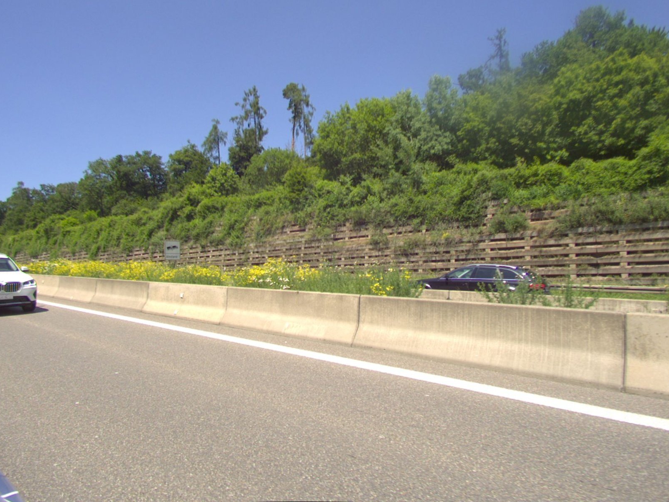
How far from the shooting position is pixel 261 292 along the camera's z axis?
8.31 metres

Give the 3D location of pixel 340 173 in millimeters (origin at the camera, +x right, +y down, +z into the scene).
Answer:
(576, -7748, 43036)

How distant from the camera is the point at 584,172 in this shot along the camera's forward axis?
2679 cm

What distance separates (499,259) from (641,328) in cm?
2453

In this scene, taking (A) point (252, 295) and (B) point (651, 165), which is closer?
(A) point (252, 295)

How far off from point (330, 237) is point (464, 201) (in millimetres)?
11947

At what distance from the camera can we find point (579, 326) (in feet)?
16.4

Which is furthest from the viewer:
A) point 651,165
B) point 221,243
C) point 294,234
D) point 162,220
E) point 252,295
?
point 162,220

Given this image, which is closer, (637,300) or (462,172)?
(637,300)

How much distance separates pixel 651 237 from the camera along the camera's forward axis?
77.0ft

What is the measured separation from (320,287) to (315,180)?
3414 cm

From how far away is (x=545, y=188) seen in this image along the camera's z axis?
91.1 feet

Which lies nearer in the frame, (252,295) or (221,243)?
(252,295)

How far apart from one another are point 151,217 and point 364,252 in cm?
3725

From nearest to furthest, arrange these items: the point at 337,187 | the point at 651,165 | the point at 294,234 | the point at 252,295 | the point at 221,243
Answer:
the point at 252,295 → the point at 651,165 → the point at 337,187 → the point at 294,234 → the point at 221,243

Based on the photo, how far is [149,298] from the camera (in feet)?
35.9

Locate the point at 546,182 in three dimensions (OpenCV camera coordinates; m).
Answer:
(13.81, -4.35, 28.33)

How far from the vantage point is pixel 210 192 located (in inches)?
2303

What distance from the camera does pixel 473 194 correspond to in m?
29.9

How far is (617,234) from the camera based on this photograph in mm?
24343

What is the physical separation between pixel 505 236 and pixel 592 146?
9.47 meters

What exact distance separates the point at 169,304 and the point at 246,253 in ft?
111

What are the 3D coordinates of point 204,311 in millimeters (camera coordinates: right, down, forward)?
(-2963, 1337, 9318)
